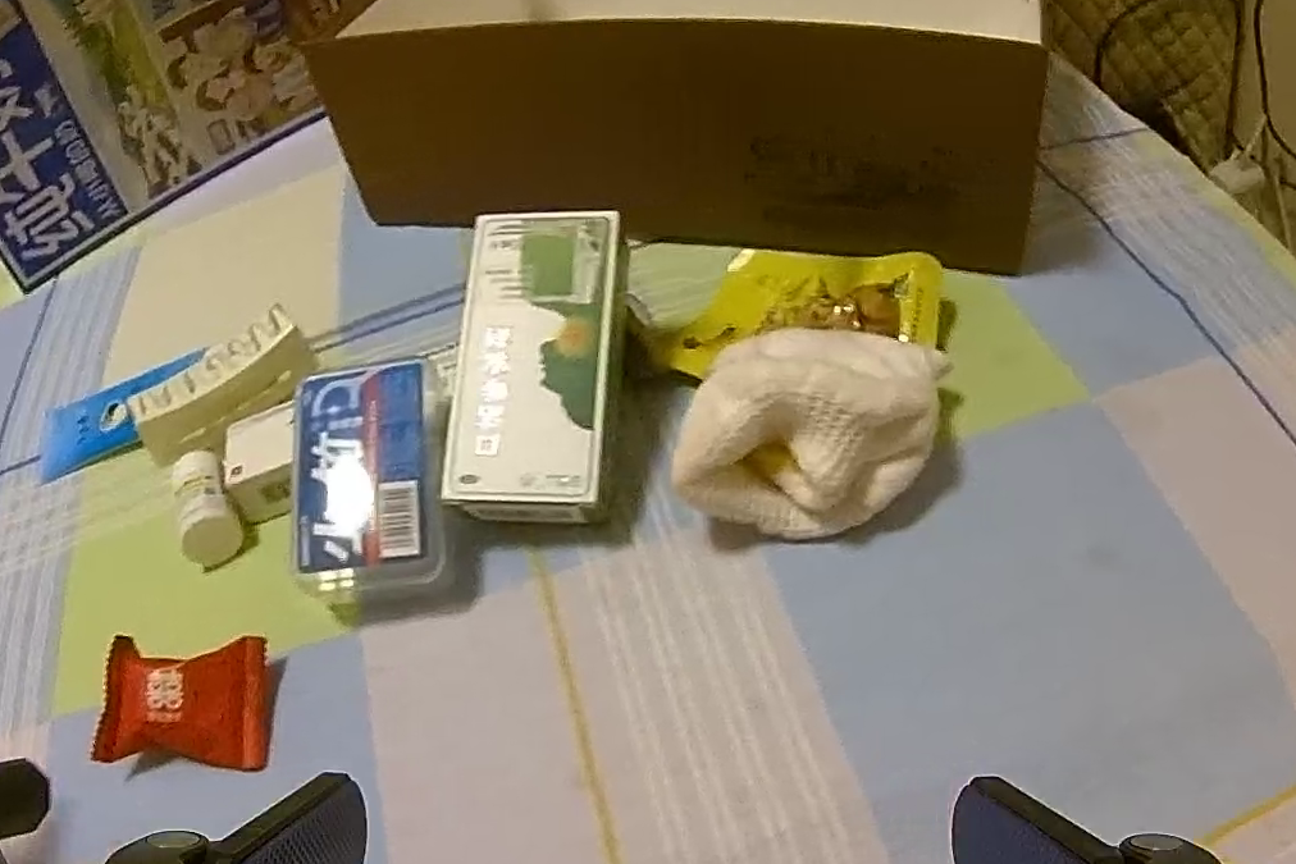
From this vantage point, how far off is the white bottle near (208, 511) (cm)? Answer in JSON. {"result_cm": 35.8}
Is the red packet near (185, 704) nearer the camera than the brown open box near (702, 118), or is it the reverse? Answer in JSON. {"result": "red packet"}
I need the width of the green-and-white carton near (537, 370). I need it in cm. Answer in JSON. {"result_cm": 5.8}
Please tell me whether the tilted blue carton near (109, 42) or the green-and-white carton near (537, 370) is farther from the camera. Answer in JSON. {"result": "tilted blue carton"}
